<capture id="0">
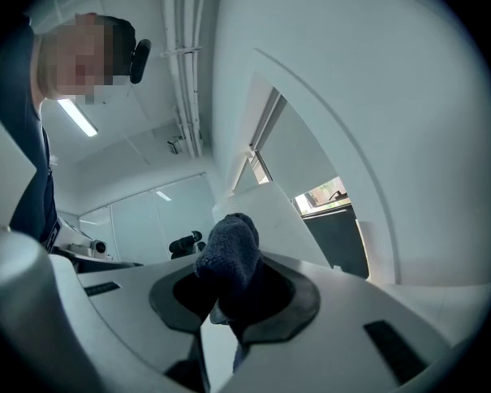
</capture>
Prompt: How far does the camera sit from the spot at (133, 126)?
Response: 2.06 m.

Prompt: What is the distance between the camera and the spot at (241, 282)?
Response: 0.06 m.

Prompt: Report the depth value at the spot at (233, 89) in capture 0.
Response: 0.77 m.

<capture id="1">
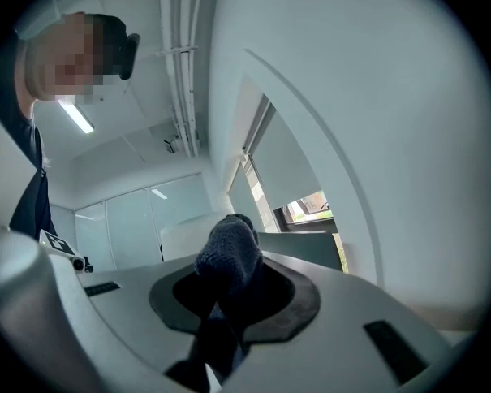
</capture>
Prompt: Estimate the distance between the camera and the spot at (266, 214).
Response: 1.26 m.

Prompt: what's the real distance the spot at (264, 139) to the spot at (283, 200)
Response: 0.51 m.

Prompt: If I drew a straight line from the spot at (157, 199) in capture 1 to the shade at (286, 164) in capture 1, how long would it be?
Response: 2.84 m.

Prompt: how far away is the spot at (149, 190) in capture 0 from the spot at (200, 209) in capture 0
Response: 1.36 m.

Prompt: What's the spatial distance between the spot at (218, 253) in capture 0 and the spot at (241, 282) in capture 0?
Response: 0.02 m.

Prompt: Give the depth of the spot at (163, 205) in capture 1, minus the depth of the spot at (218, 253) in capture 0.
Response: 2.38 m.

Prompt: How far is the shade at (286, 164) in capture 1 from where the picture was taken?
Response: 0.76 m.

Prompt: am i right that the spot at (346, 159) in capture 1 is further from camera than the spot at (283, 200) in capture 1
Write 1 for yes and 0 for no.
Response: 0

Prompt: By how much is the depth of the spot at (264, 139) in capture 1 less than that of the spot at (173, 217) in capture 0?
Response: 1.56 m.

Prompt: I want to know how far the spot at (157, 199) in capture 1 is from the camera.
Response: 2.44 m.

